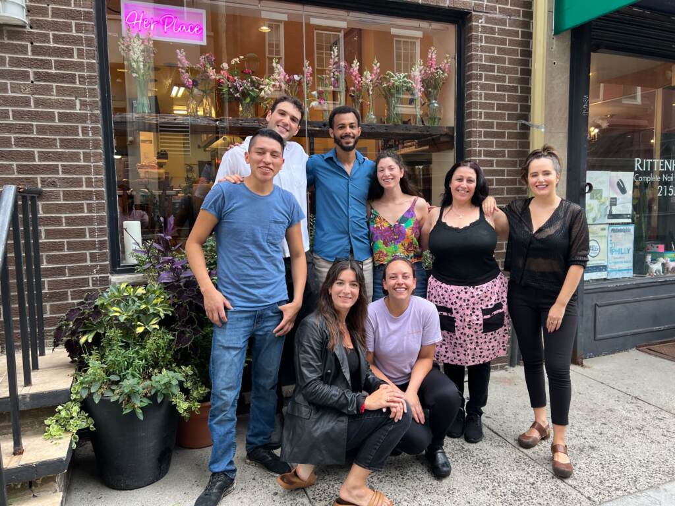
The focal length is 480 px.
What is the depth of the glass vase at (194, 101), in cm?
368.9
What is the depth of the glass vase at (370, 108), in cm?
425.8
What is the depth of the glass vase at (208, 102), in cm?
374.0
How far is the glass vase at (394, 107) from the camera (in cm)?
431.6
